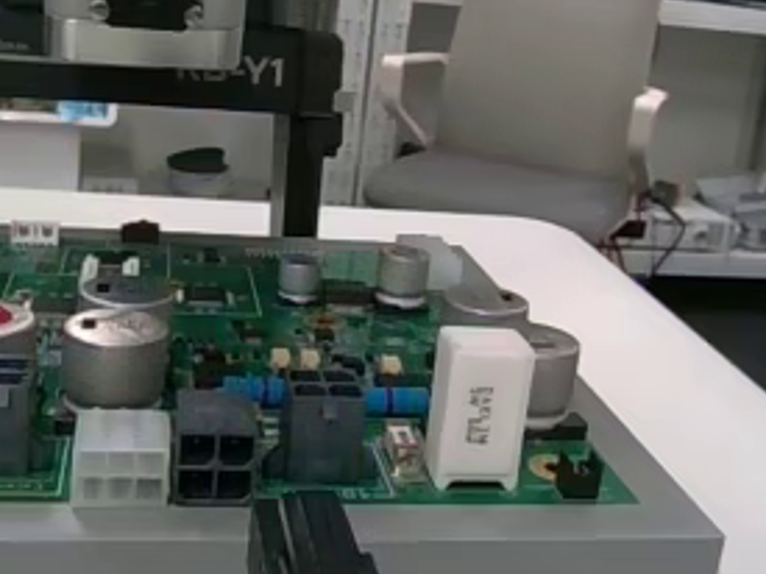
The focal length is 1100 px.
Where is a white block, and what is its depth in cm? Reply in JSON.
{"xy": [477, 416], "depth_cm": 17.5}
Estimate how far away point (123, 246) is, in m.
0.284
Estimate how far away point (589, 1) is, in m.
2.083
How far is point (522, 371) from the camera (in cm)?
17.3
